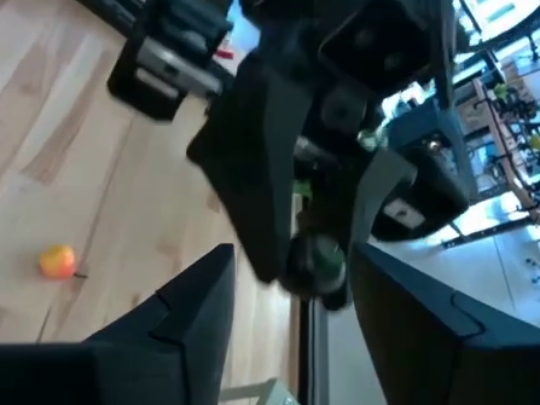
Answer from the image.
- At what distance from the camera does the point at <93, 149> appear?
- 0.466 meters
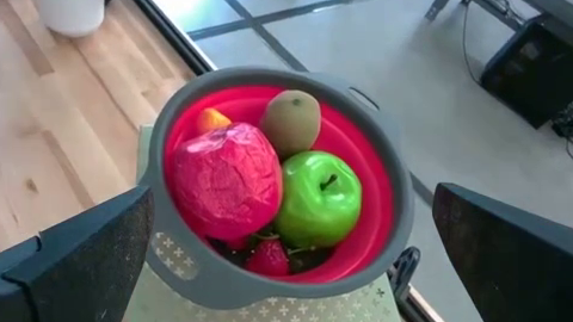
- At what distance from the camera does the point at <516, 128> appear?
- 2.334 meters
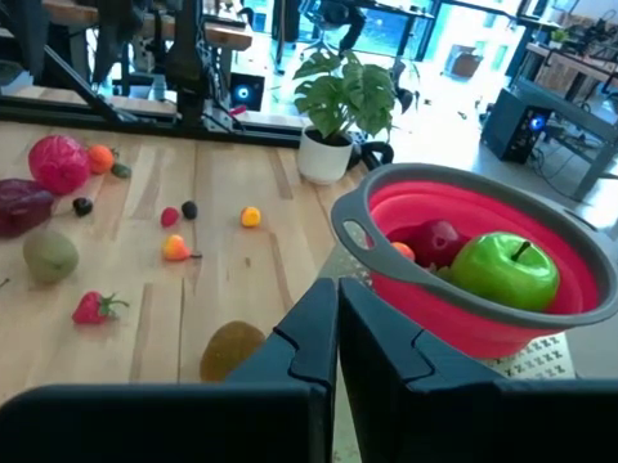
- At what distance from the camera does the point at <468, 72> appear?
- 4.973 meters
